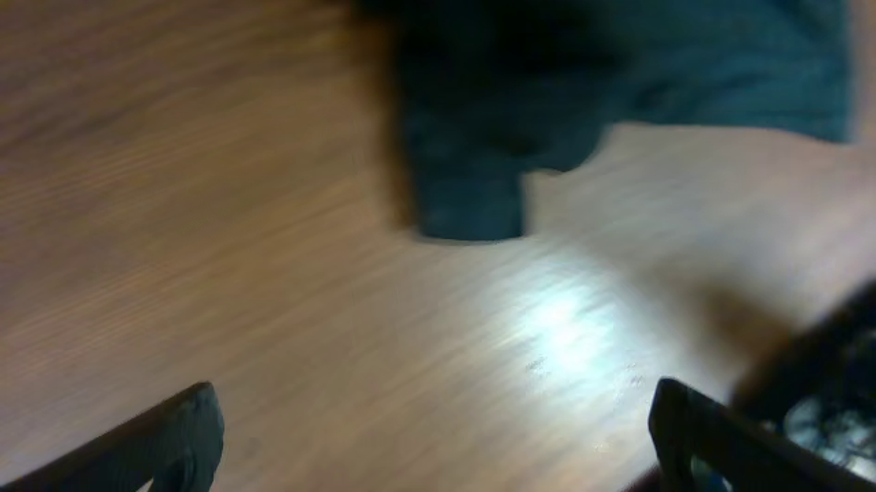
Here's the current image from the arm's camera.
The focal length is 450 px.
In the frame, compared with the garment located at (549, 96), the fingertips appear lower.
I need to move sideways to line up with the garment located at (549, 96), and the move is 5.9 cm to the right.
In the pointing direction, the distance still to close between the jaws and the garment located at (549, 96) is 17.7 cm.
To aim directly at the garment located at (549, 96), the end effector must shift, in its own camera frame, up.
